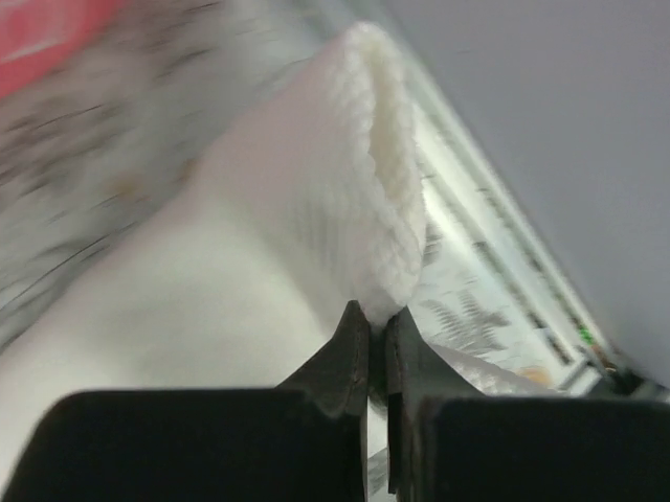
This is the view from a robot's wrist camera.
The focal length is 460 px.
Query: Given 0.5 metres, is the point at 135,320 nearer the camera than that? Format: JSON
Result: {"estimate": true}
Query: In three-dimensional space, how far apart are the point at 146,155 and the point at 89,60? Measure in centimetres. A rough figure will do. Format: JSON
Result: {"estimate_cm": 5}
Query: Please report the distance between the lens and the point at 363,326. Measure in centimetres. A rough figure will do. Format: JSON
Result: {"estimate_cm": 12}
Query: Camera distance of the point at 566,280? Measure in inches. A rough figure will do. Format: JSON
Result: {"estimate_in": 14}
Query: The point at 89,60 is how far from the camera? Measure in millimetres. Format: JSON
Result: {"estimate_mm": 232}
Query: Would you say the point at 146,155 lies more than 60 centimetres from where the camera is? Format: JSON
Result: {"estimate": false}
